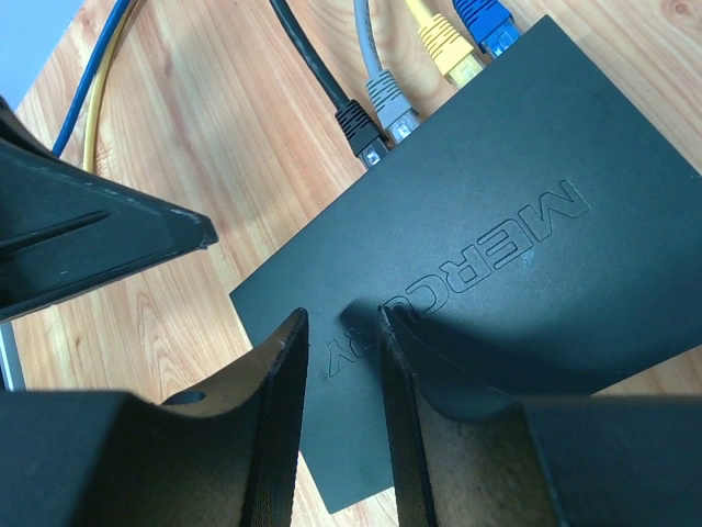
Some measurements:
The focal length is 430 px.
Input: Which of these is closer to the viewer: the spot at pixel <78, 265> or the spot at pixel <261, 64>? Answer in a sentence.
Output: Pretty sure it's the spot at pixel <78, 265>.
Input: Give the 3D distance separating the spot at pixel <520, 277> and the spot at pixel <58, 172>. Tell me briefly.
Output: Just about 161 mm.
Input: Distance from camera: which is greater, the spot at pixel <58, 172> or the spot at pixel <520, 277>? Tell me briefly.
Output: Looks like the spot at pixel <58, 172>.
